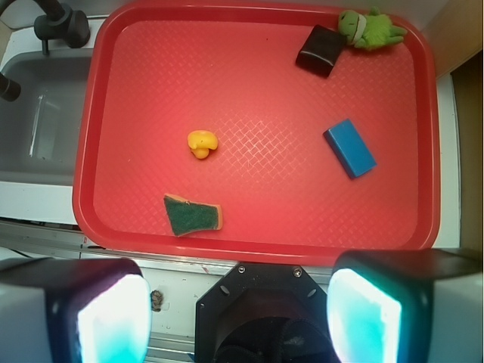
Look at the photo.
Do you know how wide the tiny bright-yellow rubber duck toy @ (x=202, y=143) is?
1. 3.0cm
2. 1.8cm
1
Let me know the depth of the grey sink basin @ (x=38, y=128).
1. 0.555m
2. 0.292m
2
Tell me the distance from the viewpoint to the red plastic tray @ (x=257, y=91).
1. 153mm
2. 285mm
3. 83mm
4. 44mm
2
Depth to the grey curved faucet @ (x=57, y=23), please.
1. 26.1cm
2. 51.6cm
1
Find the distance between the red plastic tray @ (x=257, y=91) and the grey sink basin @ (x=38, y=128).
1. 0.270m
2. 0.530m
1
